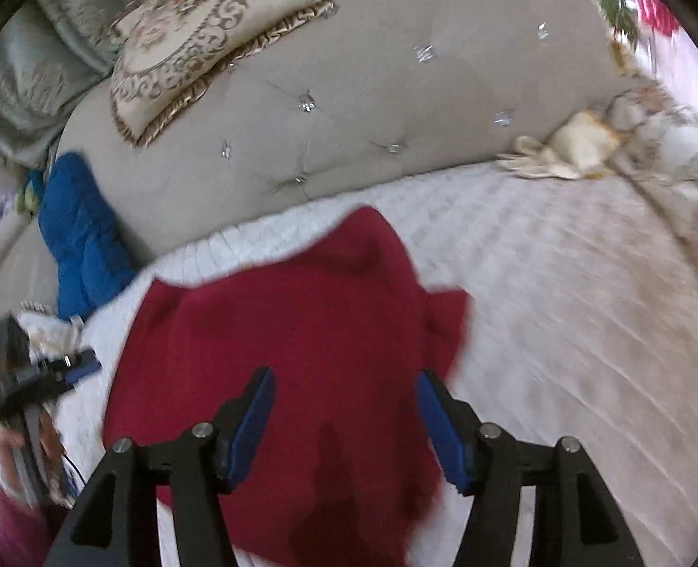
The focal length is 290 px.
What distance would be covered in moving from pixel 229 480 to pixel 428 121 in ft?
1.272

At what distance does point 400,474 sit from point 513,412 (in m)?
0.073

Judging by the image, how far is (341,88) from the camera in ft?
0.992

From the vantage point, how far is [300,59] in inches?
11.30

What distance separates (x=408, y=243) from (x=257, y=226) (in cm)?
26.2

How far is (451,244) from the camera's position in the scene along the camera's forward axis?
241 mm

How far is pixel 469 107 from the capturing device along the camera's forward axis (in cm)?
29.0

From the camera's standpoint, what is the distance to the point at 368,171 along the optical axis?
0.387 metres

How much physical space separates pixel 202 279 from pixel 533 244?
42.0 centimetres

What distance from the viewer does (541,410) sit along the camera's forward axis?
126 millimetres

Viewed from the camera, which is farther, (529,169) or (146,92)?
(146,92)

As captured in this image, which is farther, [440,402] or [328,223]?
[328,223]

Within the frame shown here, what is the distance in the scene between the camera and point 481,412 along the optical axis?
143 millimetres

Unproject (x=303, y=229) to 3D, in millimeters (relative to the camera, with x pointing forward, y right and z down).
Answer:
(363, -58, -69)

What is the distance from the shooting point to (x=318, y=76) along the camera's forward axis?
29.7cm

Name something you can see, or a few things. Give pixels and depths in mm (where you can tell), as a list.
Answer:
- beige tufted headboard [357, 98]: 309 mm
- patterned cushion [186, 37]

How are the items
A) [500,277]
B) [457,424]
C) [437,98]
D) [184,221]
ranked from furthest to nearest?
1. [184,221]
2. [437,98]
3. [500,277]
4. [457,424]

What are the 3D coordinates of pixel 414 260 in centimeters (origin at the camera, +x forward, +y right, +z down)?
(24.7, 5.7, -2.1)
